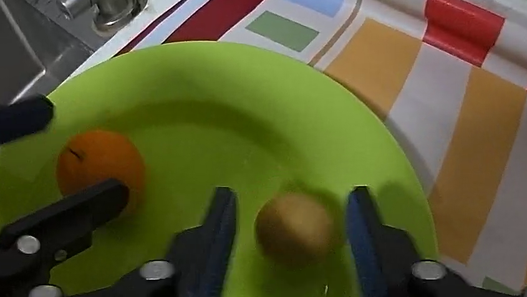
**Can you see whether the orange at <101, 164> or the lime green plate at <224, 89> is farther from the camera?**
The lime green plate

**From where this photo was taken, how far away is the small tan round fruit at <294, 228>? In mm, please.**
Approximately 128 mm

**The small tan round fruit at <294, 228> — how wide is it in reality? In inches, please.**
Approximately 1.1 in

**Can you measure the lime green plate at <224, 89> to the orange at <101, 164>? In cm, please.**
Approximately 7.2 cm

